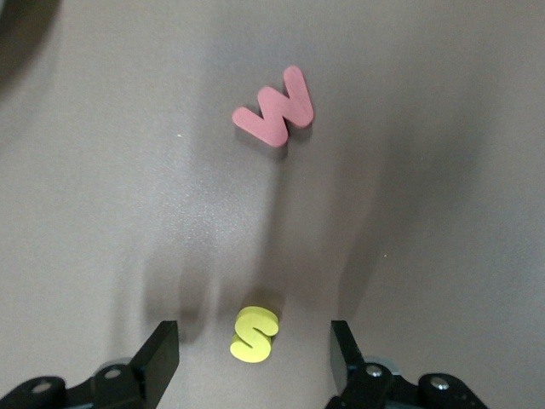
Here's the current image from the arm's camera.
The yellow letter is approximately 1.7 cm in width.
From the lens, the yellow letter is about 15.5 cm away.
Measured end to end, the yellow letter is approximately 2.7 cm.
